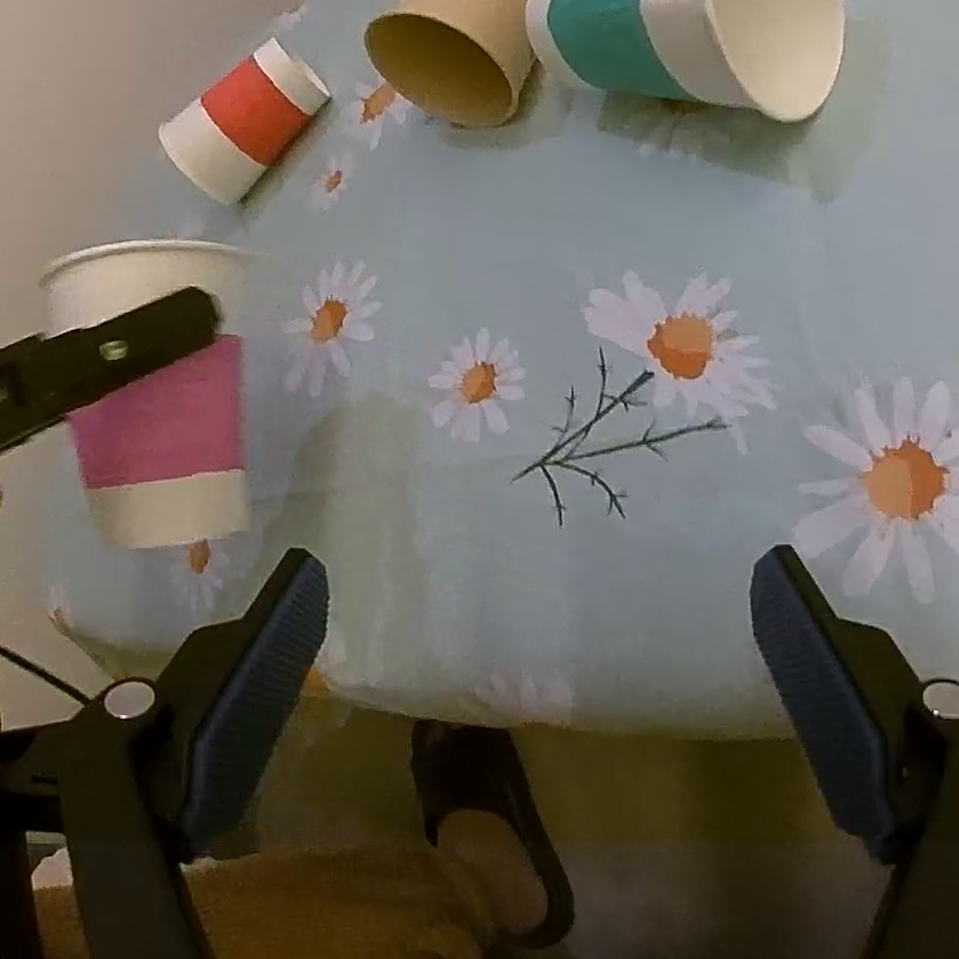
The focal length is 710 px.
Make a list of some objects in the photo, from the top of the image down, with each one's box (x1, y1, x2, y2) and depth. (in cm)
red and white cup: [159, 39, 330, 204], 36.5 cm
red and white cup: [43, 240, 250, 547], 18.9 cm
black slipper: [411, 721, 575, 950], 61.0 cm

